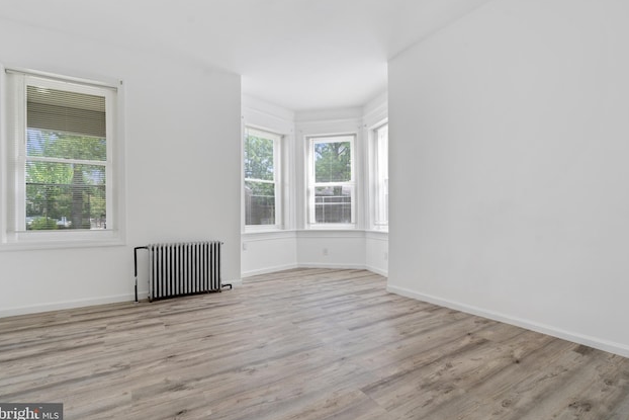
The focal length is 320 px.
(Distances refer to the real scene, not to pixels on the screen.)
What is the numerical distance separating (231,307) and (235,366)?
1.43 m

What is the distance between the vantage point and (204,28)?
10.8 feet

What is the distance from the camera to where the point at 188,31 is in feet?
11.0

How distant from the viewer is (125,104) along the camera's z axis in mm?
3650

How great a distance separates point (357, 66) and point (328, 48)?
0.62m

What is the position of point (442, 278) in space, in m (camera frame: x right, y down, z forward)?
(1.37, 0.74, 3.38)

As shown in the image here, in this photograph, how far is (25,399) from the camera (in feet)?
5.59

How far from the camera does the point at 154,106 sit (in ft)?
12.5

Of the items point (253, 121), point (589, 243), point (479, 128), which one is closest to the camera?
point (589, 243)

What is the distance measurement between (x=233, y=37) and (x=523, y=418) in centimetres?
396

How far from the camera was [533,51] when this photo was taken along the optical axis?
8.55ft

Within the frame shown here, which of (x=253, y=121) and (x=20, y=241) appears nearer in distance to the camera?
(x=20, y=241)

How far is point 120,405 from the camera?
1635 mm

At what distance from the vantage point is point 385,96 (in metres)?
4.97

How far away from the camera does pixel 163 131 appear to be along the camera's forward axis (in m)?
3.85

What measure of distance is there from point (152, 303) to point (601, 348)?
411 cm

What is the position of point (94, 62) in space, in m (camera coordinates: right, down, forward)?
(-2.44, -1.64, 3.52)

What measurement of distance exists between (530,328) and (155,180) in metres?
4.12

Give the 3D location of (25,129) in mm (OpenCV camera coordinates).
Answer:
(-3002, -841, 3304)

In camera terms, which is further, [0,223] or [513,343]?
[0,223]

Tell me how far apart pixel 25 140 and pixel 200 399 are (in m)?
3.37

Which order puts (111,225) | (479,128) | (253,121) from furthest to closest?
(253,121) > (111,225) > (479,128)

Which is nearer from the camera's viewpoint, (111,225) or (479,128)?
(479,128)
